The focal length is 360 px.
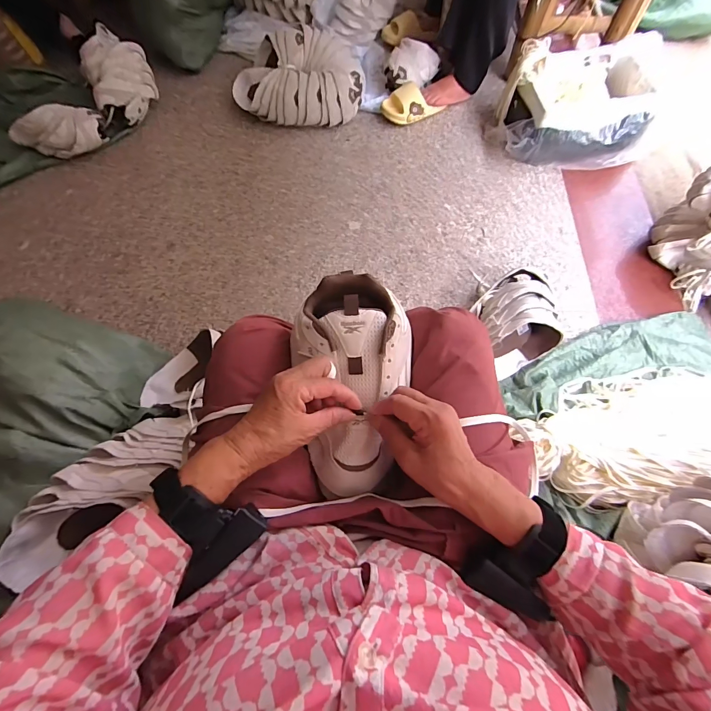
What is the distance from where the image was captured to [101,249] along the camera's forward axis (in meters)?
1.041

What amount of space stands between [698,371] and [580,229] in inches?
19.70

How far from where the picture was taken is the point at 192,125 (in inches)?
49.10

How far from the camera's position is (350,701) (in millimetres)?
194

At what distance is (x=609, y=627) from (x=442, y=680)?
0.518 feet

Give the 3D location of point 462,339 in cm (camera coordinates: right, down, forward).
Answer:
(12.0, -1.8, 40.7)

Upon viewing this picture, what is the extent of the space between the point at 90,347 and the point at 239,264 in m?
0.430

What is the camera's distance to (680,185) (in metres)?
1.141

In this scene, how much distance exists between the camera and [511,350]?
0.867 metres

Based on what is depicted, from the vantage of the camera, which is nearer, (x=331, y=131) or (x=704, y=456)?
(x=704, y=456)

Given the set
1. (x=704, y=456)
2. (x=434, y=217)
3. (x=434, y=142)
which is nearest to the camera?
(x=704, y=456)

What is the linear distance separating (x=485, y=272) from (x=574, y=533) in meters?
0.790

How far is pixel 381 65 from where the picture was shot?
136.1 cm

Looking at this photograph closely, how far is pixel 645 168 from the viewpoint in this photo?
3.842ft

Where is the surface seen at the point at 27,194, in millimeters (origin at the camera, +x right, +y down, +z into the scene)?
(-1029, -505, 1135)

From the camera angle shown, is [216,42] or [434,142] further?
[216,42]

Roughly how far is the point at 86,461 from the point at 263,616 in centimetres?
54.1

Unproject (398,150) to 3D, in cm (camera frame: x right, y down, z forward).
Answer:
(13.8, -66.5, 117.4)

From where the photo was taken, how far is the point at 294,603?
0.275 metres

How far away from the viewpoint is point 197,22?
1.293 metres

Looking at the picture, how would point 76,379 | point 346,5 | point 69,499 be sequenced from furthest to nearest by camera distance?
point 346,5 > point 76,379 > point 69,499

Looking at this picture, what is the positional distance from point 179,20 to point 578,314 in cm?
161.8

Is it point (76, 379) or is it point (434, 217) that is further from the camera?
point (434, 217)
